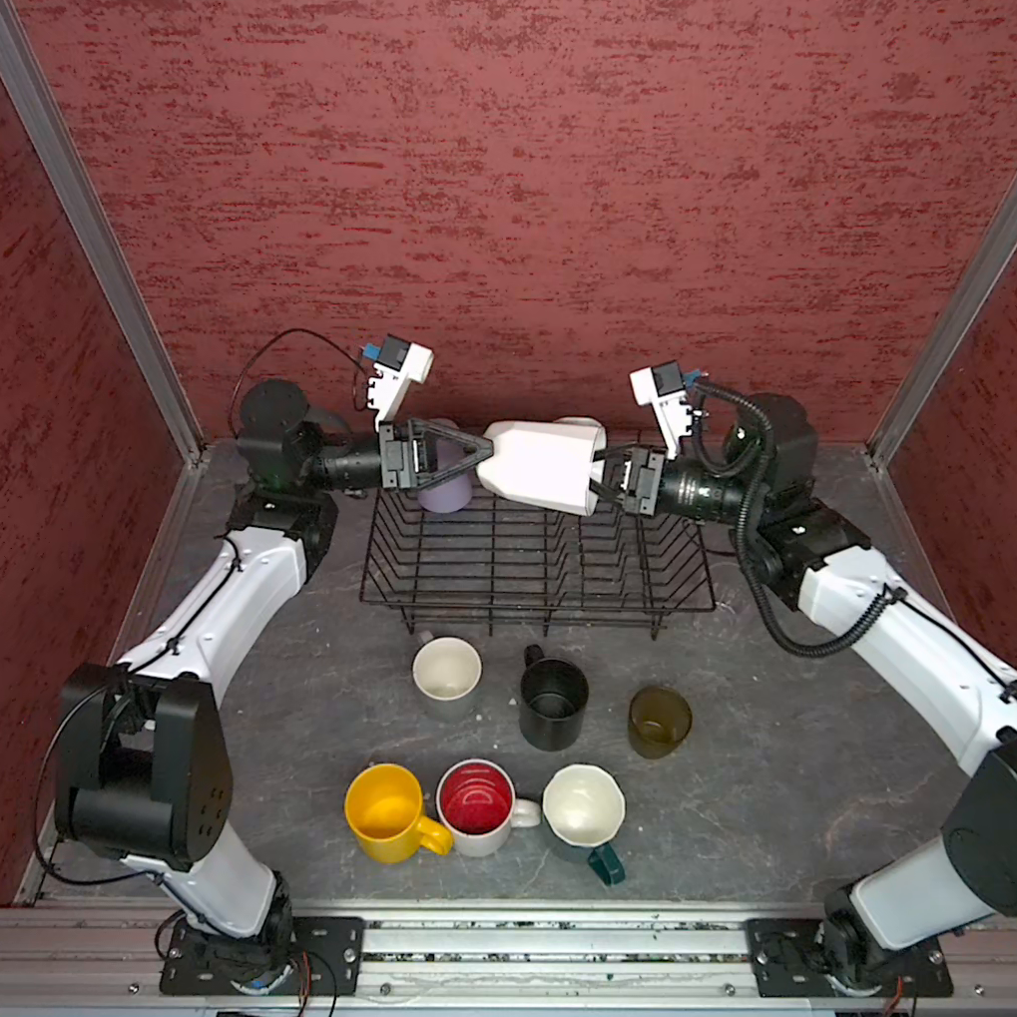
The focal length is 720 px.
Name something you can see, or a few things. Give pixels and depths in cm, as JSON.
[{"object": "black mug", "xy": [553, 693], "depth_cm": 90.9}, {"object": "white mug green handle", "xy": [585, 802], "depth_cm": 82.6}, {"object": "white mug red inside", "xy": [478, 801], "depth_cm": 85.2}, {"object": "white mug grey outside", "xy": [443, 667], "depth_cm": 90.2}, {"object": "yellow mug", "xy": [384, 803], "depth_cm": 83.8}]
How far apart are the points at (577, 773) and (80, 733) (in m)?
0.487
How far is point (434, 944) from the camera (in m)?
0.773
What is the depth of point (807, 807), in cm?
86.5
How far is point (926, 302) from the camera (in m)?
1.062
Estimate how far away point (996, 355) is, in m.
1.008
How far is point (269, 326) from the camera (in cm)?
108.2
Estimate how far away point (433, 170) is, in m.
0.903
